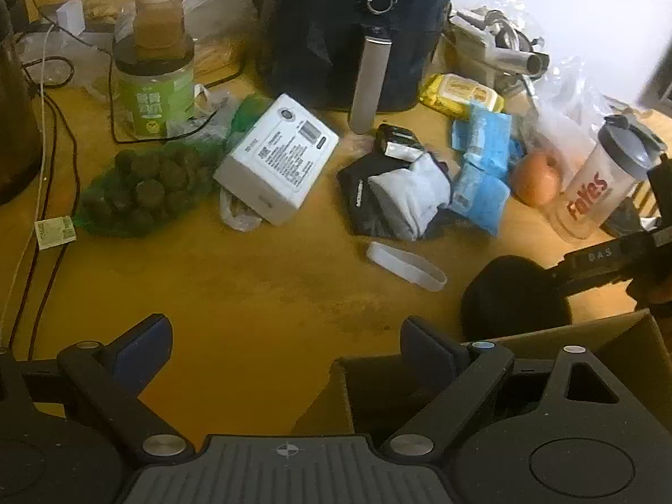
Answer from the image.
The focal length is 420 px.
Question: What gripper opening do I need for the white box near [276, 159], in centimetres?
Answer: Somewhere near 8.4 cm.

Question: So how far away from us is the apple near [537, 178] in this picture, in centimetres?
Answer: Approximately 47.8 cm.

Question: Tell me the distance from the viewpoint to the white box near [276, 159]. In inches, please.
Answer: Estimated at 16.0 in.

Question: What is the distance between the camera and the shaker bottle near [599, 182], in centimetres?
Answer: It's about 40.2 cm away.

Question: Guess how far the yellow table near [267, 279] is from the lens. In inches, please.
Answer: I'd say 15.5 in.

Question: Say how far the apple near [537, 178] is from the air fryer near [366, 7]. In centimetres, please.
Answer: 30.8 cm or so.

